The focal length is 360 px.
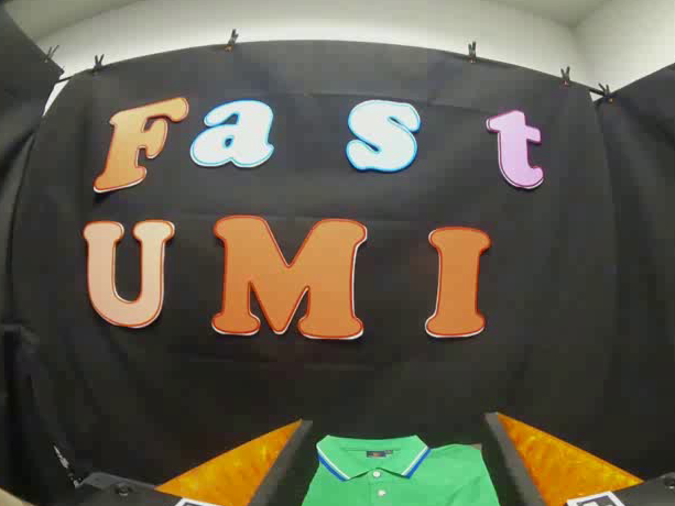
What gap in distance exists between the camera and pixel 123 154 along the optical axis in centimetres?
87.5

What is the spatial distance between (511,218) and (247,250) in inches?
27.33

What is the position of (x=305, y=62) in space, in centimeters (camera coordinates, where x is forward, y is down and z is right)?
(93.2, -66.6, -12.7)

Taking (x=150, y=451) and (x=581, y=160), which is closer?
(x=150, y=451)

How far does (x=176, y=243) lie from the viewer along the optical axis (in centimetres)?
84.2

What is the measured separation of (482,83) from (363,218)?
670 mm

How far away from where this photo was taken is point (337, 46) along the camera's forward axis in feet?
3.10

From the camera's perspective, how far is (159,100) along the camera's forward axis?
2.961 feet

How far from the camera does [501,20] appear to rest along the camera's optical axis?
111.4 cm

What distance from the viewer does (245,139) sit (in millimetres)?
889

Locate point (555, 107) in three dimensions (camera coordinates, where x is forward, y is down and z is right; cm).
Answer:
(96.0, -60.5, 72.1)

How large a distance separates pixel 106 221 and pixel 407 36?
1208 mm

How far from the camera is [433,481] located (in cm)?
39.0

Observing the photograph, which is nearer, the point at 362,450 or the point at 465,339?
the point at 362,450

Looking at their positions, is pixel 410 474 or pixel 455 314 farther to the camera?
pixel 455 314

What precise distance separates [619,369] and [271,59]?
1.55 m

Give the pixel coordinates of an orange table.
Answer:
(568, 469)

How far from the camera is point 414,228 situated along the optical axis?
0.86 metres
